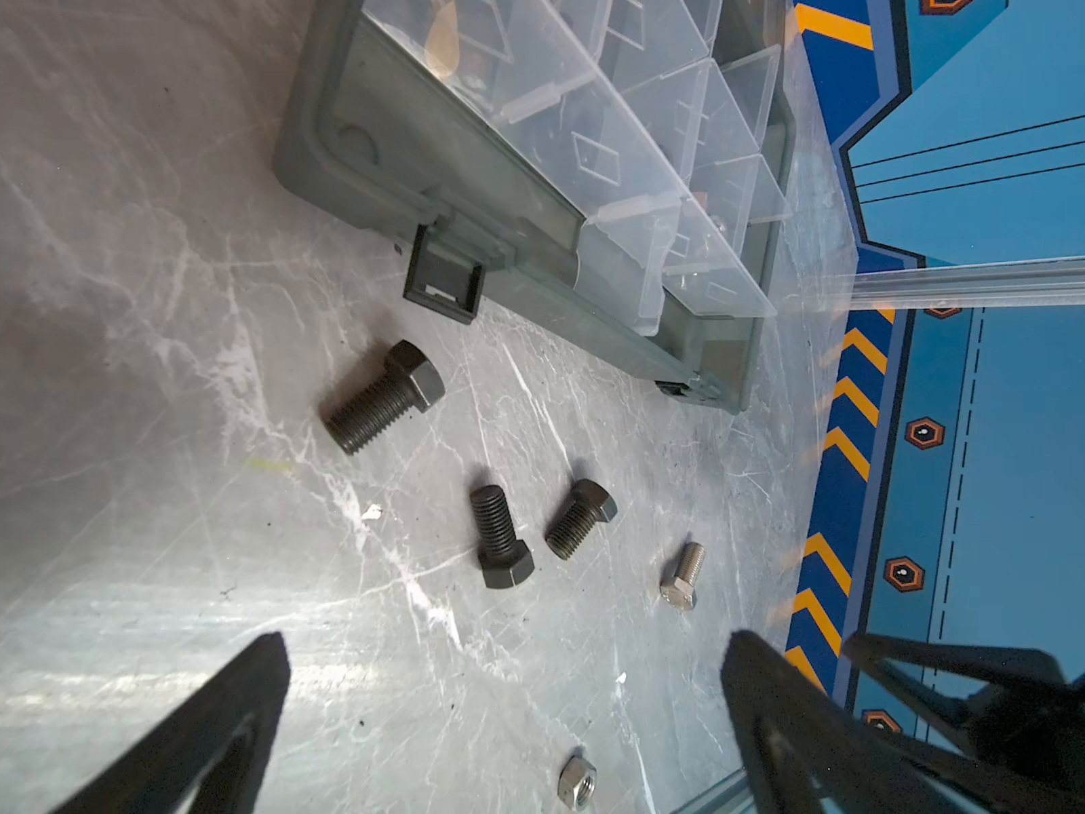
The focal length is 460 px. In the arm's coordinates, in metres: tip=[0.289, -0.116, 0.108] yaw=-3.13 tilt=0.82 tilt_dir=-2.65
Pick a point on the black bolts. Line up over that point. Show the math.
Black bolts: pixel (500, 537)
Spot straight below the gripper: (315, 526)
Gap right in the picture ~ 0.075 m
Gap up in the picture ~ -0.021 m
Picture right, in the arm's axes = (cos(yaw), sin(yaw)) = (cos(-3.13), sin(-3.13)) = (-1.000, -0.012)
Picture up, in the arm's axes = (-sin(yaw), cos(yaw)) = (0.012, -1.000)
Move = gap right * picture right + gap up * picture up = 0.075 * (-1.000, -0.012) + (-0.021) * (0.012, -1.000) = (-0.075, 0.020) m
New position = tip + move = (0.289, -0.116) + (-0.075, 0.020) = (0.214, -0.096) m
Distance to move = sqrt((-0.075)**2 + 0.020**2) = 0.078 m
Lined up before moving (within 0.02 m)? 0.078 >= 0.02, so no
